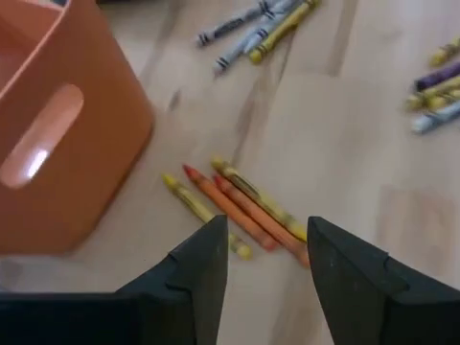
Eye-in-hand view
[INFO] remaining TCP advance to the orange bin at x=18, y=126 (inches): 1.8
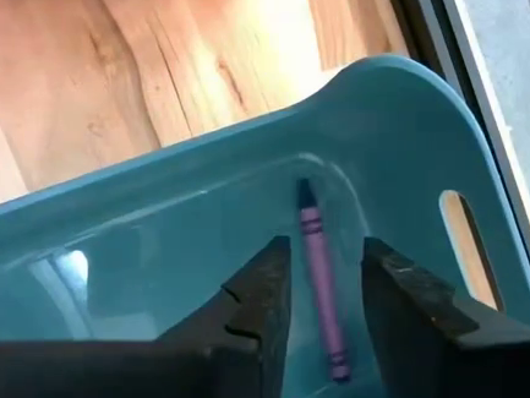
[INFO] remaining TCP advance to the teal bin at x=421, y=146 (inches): 1.4
